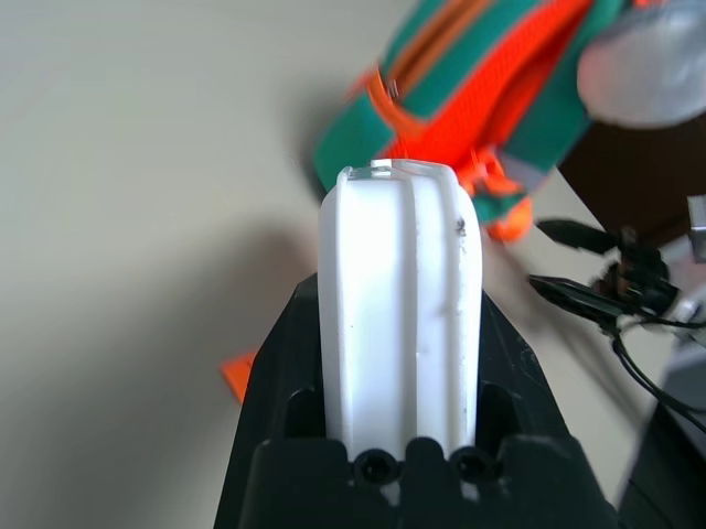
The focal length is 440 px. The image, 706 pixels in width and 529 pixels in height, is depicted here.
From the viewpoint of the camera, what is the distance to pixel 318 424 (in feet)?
0.26

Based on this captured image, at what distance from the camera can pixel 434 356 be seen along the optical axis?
72 millimetres

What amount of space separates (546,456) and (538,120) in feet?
1.00

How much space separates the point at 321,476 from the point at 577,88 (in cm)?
30.7

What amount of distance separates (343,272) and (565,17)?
11.02 inches

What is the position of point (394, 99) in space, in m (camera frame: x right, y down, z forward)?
(0.028, -0.118, 0.307)

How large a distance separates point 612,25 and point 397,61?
131 millimetres

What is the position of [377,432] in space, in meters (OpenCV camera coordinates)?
(0.004, 0.028, 0.072)

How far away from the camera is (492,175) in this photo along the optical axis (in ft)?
1.13

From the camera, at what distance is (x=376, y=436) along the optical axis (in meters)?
0.07

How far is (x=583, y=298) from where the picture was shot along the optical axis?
404 mm

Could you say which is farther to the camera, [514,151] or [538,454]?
[514,151]

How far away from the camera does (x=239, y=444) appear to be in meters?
0.07

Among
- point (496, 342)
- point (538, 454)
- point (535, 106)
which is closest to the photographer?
point (538, 454)

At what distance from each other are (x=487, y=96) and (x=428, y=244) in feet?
0.87

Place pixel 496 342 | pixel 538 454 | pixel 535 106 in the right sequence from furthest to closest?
1. pixel 535 106
2. pixel 496 342
3. pixel 538 454

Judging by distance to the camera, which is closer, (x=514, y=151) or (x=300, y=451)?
(x=300, y=451)

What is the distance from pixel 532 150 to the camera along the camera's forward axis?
13.11 inches

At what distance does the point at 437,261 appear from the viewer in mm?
70

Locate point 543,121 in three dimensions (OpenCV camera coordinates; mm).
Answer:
(136, -105, 314)

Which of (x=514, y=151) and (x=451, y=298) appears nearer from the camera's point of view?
(x=451, y=298)

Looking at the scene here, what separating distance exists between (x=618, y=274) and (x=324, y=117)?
322 millimetres

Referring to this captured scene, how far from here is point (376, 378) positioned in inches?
2.84
